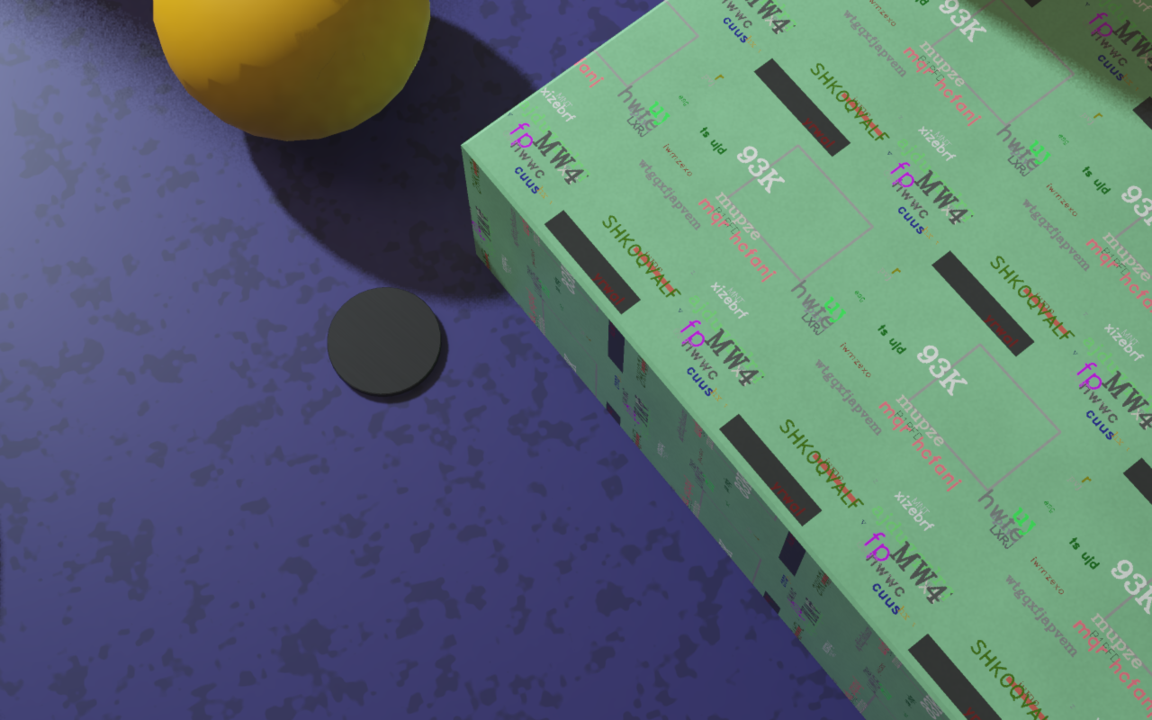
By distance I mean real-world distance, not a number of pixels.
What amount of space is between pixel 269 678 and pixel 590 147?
0.424ft

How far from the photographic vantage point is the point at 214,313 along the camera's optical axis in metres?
0.436

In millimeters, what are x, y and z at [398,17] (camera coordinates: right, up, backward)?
(-38, 72, -414)

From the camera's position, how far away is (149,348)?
1.420ft

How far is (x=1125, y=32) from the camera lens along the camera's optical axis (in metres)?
0.392

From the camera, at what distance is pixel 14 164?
44.8cm

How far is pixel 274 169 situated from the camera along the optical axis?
447 mm

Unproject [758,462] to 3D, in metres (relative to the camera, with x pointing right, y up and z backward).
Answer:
(0.034, -0.019, -0.363)

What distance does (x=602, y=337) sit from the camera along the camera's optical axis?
387 mm

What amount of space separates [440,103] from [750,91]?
3.62 inches

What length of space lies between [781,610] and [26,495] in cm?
16.3

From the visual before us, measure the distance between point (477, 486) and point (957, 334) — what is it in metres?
0.111

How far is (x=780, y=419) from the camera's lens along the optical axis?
1.200 feet

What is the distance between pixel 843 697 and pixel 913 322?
0.085 m

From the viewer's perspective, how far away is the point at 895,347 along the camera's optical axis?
1.215 ft

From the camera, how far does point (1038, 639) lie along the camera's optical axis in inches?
13.86

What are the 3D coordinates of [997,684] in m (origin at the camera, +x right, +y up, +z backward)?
(0.075, -0.058, -0.349)

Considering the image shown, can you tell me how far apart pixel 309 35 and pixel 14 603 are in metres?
0.135
